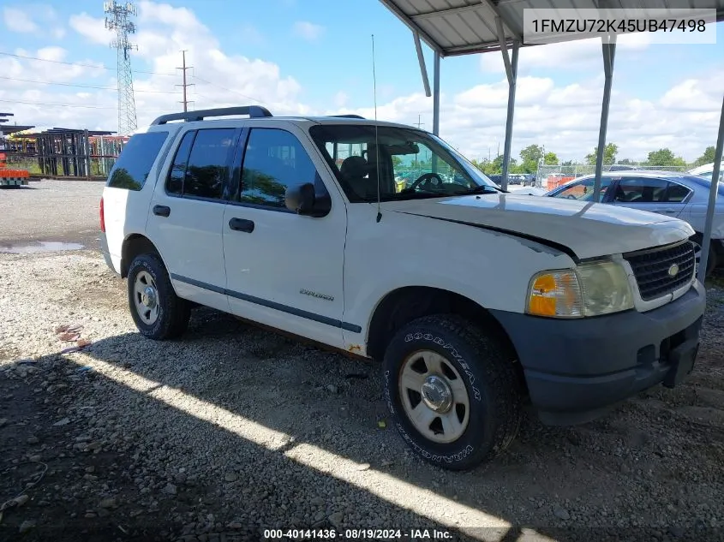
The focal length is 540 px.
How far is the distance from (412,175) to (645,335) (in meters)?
1.97

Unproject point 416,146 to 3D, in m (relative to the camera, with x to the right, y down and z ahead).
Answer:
(0.43, -0.98, 4.29)

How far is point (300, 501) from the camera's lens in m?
2.78

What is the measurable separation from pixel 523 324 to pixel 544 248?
1.27 feet

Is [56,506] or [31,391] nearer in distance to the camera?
[56,506]

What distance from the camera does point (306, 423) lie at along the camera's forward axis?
3594 millimetres

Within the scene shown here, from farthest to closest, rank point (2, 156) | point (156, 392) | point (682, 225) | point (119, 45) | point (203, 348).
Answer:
1. point (119, 45)
2. point (2, 156)
3. point (203, 348)
4. point (156, 392)
5. point (682, 225)

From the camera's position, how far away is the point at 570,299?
257 cm

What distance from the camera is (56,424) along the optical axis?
3551 millimetres

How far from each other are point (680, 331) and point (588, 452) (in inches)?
35.1

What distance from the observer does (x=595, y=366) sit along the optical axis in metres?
2.55

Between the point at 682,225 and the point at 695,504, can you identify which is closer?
the point at 695,504

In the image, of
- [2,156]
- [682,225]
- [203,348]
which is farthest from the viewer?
[2,156]

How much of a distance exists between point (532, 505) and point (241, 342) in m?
3.15

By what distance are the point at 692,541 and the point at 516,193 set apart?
8.27 feet

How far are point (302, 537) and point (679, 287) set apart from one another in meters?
2.48

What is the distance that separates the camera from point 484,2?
608cm

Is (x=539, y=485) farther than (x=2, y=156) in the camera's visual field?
No

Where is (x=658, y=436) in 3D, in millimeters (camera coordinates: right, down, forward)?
(1839, 1026, 3365)

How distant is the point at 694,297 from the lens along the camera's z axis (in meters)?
3.22

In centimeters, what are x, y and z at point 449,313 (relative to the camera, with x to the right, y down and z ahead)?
(50, 24, 310)

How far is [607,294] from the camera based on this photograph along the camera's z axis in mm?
2650

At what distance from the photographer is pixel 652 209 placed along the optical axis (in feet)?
26.2
